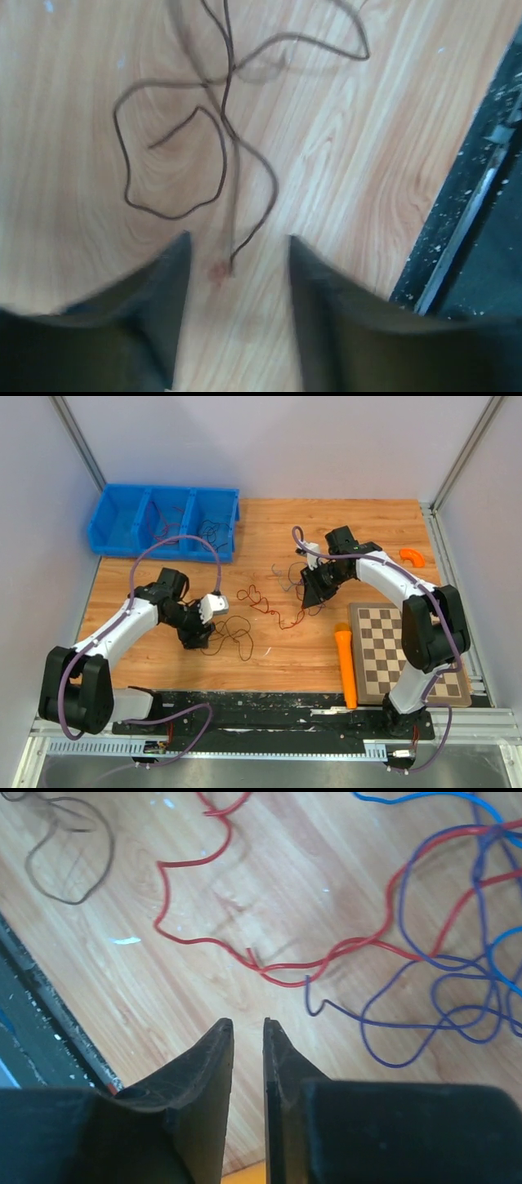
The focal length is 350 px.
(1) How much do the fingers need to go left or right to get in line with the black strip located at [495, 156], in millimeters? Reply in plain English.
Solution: To line the gripper up with the black strip located at [495, 156], it needs to move 161 mm right.
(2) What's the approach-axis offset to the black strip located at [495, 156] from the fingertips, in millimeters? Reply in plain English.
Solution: Looking down the gripper's axis, the fingertips are behind the black strip located at [495, 156] by 80 mm.
